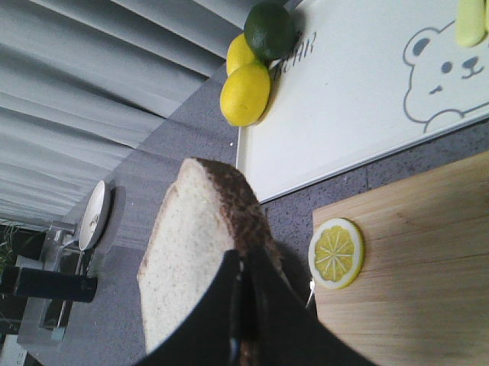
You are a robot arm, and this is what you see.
Q: Which has the larger depth value, the whole lemon at (245,93) or the bread at (209,215)?
A: the whole lemon
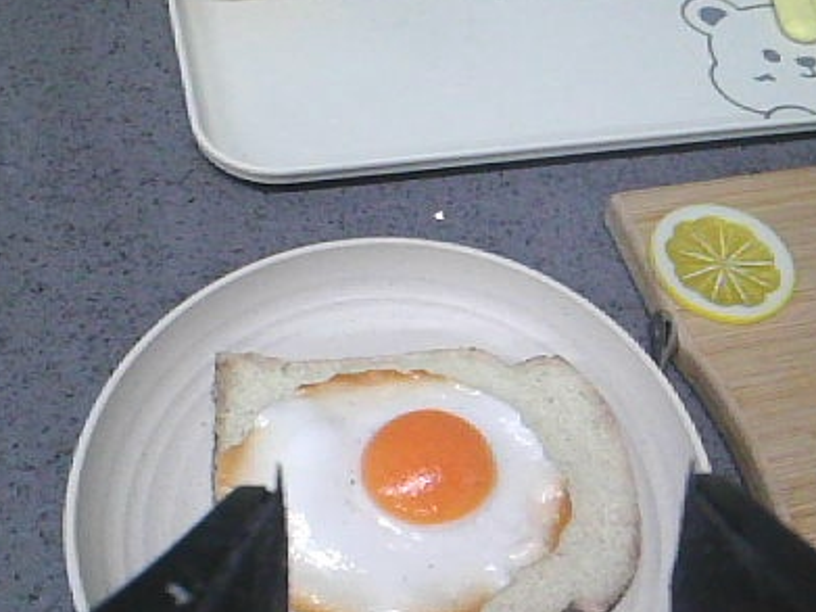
Q: Which has the larger depth value, the lemon slice at (723,264) or the white tray at (497,7)?
A: the white tray
